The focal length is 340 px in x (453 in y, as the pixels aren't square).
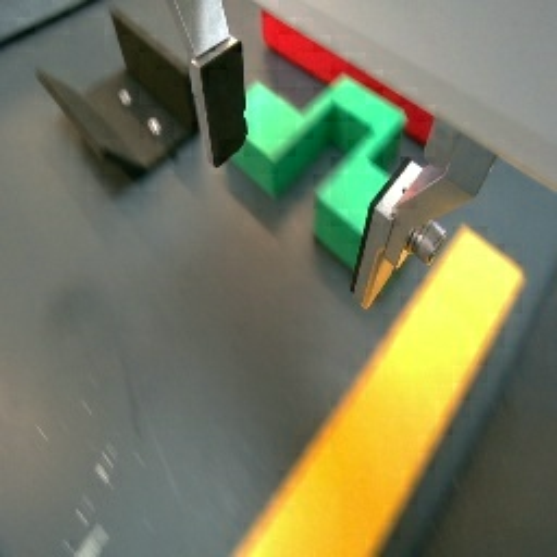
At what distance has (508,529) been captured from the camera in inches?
5.61

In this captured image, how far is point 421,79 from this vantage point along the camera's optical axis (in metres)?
0.064

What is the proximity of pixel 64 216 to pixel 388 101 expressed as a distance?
0.285 m

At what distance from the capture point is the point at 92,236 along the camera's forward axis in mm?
262

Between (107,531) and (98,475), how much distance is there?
0.023 metres

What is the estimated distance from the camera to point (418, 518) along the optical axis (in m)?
0.171

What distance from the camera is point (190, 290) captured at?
237mm

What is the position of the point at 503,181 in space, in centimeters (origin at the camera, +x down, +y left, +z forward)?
(-5.9, -18.8, 27.4)

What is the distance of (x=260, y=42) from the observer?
15.02 inches

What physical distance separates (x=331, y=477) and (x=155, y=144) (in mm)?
250

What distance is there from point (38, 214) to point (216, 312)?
170 millimetres

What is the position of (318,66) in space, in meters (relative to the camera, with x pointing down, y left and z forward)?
(-0.158, -0.046, 0.336)

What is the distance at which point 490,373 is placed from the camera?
0.667ft

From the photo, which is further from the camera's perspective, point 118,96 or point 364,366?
point 118,96

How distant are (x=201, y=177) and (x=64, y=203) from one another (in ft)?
0.374

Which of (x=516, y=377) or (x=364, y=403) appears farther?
(x=516, y=377)

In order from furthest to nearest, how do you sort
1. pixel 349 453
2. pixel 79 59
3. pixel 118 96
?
pixel 79 59
pixel 118 96
pixel 349 453

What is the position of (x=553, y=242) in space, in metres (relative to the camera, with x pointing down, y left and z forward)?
(-0.020, -0.205, 0.245)

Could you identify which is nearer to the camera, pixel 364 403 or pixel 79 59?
pixel 364 403

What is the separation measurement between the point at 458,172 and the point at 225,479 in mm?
158

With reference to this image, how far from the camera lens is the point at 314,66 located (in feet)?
1.115

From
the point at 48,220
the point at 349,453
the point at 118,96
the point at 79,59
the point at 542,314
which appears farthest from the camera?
the point at 79,59

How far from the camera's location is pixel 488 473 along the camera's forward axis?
6.42 inches
